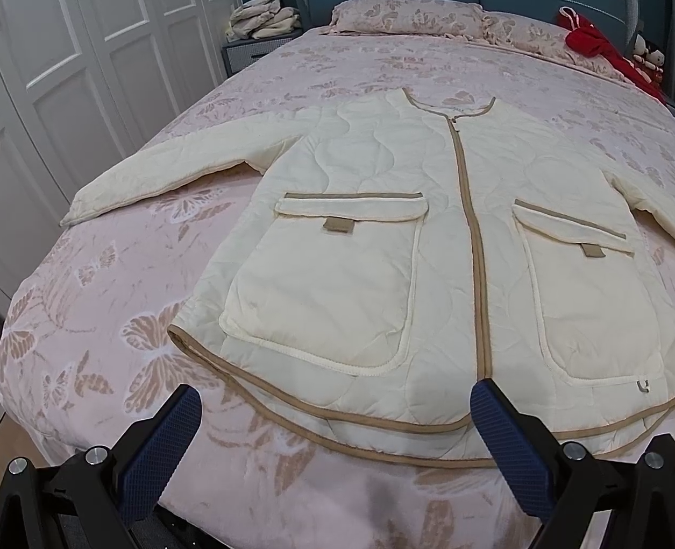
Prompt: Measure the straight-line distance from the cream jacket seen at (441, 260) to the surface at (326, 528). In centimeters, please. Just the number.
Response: 23.5

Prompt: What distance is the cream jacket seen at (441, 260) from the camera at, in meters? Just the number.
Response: 0.286

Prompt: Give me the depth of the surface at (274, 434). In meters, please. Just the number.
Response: 0.217

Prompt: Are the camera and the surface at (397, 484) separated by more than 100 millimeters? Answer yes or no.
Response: yes

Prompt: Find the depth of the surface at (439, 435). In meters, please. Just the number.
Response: 0.194

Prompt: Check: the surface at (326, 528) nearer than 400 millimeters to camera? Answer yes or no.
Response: yes

